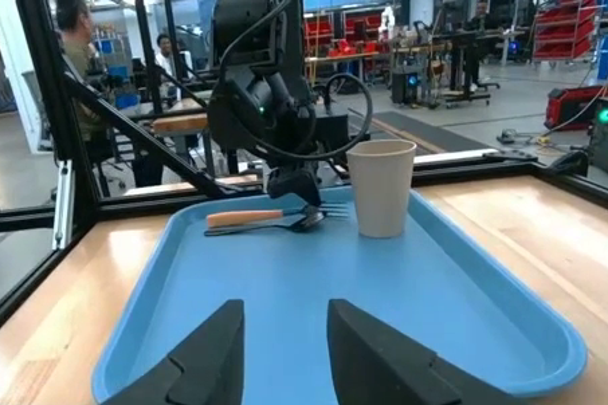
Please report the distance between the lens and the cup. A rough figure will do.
About 19 inches from the camera.
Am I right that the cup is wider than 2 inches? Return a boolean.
true
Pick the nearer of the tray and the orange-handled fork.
The tray, by the look of it.
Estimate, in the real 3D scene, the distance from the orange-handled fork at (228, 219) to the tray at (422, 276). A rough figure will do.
My estimate is 11 inches.
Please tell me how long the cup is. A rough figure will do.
It's about 5 inches long.
